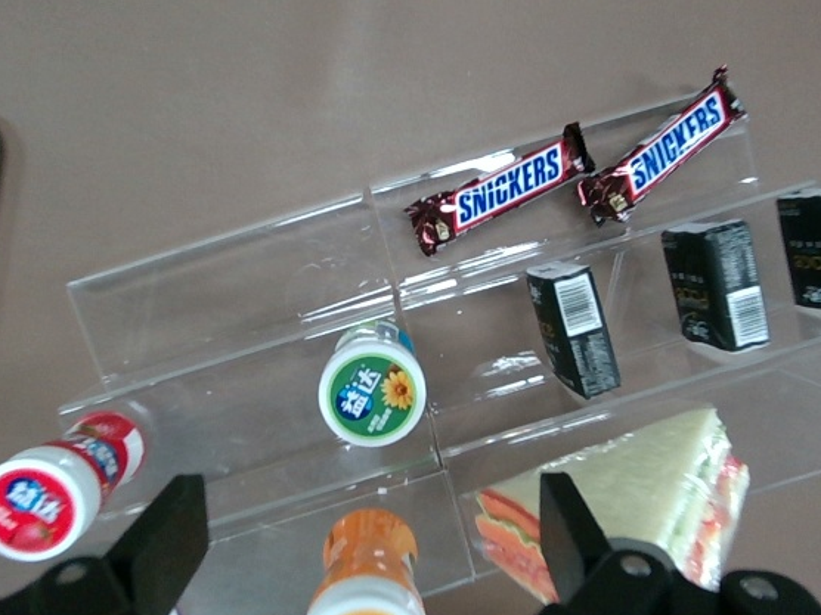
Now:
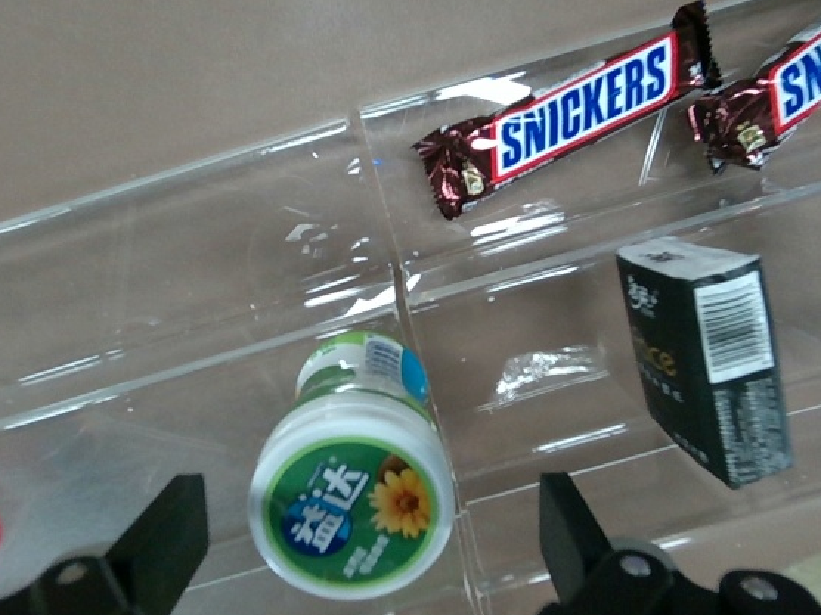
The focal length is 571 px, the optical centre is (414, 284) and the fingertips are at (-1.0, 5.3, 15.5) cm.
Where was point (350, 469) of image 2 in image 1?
[372, 371]
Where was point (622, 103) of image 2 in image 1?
[533, 183]
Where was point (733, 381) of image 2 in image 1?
[580, 335]
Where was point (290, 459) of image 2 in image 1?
[340, 366]
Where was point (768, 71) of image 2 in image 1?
[623, 162]
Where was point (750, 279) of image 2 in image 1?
[584, 277]
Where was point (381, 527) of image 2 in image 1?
[387, 403]
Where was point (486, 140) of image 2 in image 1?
[449, 206]
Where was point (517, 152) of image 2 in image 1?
[469, 213]
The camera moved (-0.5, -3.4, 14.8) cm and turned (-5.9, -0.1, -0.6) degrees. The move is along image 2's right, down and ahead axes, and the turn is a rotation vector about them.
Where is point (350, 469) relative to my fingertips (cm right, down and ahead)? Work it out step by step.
Same point in image 1: (372, 371)
Lens distortion: small
Without the rotation = (372, 371) rotated by (5.9, 0.1, 0.6) degrees = (373, 311)
Shift in y = 311 − 469 = -158 px
Pixels from centre = 311 − 284 = 27 px
Depth = (focal length × move down − pixels from centre × move ahead) / shift = (571 × (-3.4) − 27 × 14.8) / (-158) = (-1941.4 − 399.6) / (-158) = -2341 / (-158) = 14.8 cm
Right of the camera = (x − centre x) × depth / focal length = (350 − 414) × 14.8 / 571 = -1.7 cm
Down from the camera = (y − centre y) × depth / focal length = (469 − 284) × 14.8 / 571 = 4.8 cm
From the fingertips = (right, down, depth) − fingertips = (-1.7, 4.8, 14.8) − (-1.0, 5.3, 15.5) = (-0.7, -0.5, -0.7) cm
Would the fingertips close on that exact spot? yes
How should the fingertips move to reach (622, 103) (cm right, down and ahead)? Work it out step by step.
Same point in image 1: (533, 183)
Lens distortion: small
Without the rotation = (533, 183) rotated by (5.9, 0.1, 0.6) degrees = (538, 122)
Shift in x = 538 − 622 = -84 px
Pixels from centre = 538 − 414 = 124 px
Depth = (focal length × move right − pixels from centre × move ahead) / shift = (571 × (-0.5) − 124 × 14.8) / (-84) = (-285.5 − 1835.2) / (-84) = -2120.7 / (-84) = 25.2 cm
Right of the camera = (x − centre x) × depth / focal length = (622 − 414) × 25.2 / 571 = 9.2 cm
Down from the camera = (y − centre y) × depth / focal length = (103 − 284) × 25.2 / 571 = -8.0 cm
From the fingertips = (right, down, depth) − fingertips = (9.2, -8.0, 25.2) − (-1.0, 5.3, 15.5) = (10.2, -13.3, 9.7) cm
Would the fingertips close on that exact spot? no
